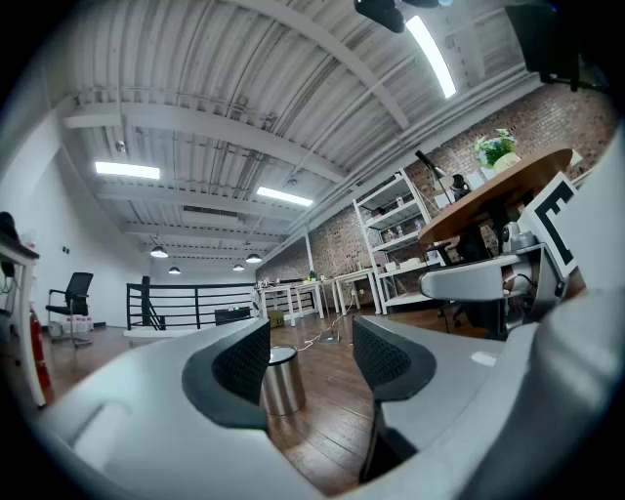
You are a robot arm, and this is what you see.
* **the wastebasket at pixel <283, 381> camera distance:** 46.9 cm.
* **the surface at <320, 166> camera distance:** 246.8 cm.
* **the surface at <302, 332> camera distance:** 192.3 cm.
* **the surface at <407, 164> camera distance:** 230.7 cm.
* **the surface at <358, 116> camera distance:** 187.3 cm.
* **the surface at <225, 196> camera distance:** 309.2 cm.
